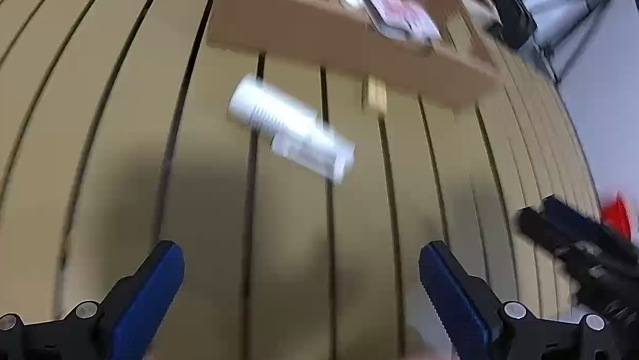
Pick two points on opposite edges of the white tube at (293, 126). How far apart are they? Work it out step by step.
Physical size ≈ 4.1 cm
Edges: (276, 154), (306, 106)
Apparent size = √((306 − 276)² + (154 − 106)²) = 57 px
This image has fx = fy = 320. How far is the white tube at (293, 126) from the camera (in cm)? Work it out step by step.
Depth = focal length × physical size / apparent size = 320 × 4.1 / 57 = 23.0 cm
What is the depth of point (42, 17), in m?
0.199
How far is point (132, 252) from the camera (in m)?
0.165
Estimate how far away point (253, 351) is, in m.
0.164
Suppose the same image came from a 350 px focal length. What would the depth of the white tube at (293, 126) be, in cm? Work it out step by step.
Depth = focal length × physical size / apparent size = 350 × 4.1 / 57 = 25.2 cm
